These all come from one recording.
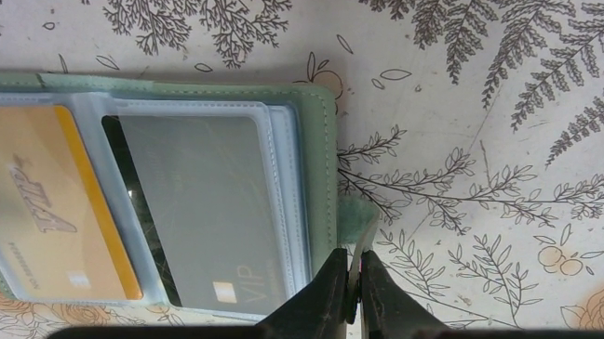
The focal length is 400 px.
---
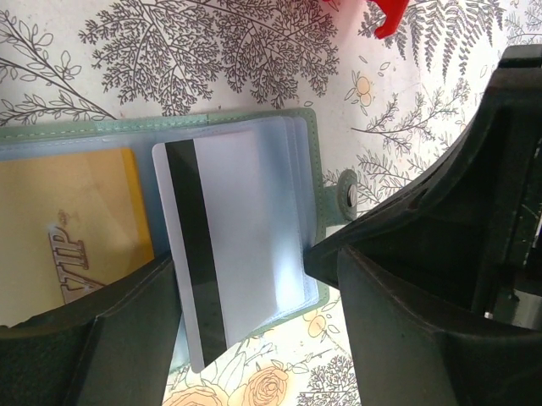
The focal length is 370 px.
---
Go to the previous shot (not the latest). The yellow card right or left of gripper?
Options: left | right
left
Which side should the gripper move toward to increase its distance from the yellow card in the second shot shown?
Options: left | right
right
